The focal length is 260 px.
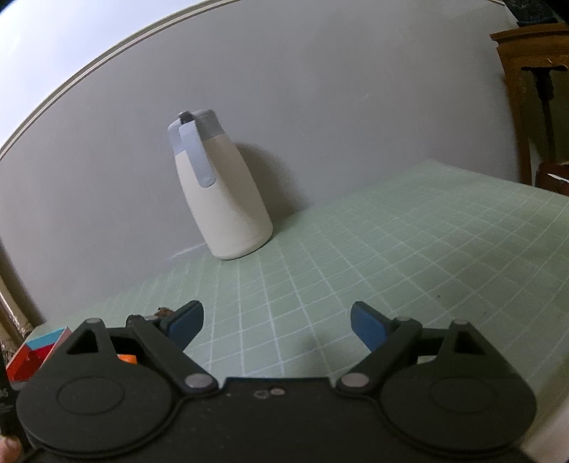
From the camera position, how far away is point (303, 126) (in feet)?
1.713

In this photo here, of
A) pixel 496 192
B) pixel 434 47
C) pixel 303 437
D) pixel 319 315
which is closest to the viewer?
pixel 303 437

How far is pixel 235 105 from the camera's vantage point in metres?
0.494

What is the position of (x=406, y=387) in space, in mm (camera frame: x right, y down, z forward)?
(31, 34, 50)

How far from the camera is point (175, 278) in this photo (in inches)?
19.53

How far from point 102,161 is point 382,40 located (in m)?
0.722

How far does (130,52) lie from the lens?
1.376ft

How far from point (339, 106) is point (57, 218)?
0.752m

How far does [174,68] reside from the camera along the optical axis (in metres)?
0.450

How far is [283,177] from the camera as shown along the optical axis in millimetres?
553

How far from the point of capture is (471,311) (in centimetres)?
16.9

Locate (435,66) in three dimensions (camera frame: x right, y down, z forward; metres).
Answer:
(0.416, -0.460, 0.488)

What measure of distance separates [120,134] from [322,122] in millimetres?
449

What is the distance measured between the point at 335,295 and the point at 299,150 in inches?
14.30

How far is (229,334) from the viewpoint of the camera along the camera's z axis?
0.918 ft

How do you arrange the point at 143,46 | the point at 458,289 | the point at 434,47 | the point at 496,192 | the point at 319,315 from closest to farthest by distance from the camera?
the point at 458,289, the point at 319,315, the point at 496,192, the point at 143,46, the point at 434,47

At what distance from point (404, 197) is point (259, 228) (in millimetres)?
265

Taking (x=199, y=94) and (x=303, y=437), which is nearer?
(x=303, y=437)

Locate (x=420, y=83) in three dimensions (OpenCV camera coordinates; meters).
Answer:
(0.357, -0.396, 0.503)

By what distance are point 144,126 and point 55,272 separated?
0.494m

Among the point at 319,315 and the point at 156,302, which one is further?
the point at 156,302

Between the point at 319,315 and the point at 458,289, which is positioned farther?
the point at 319,315

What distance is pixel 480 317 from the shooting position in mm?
159
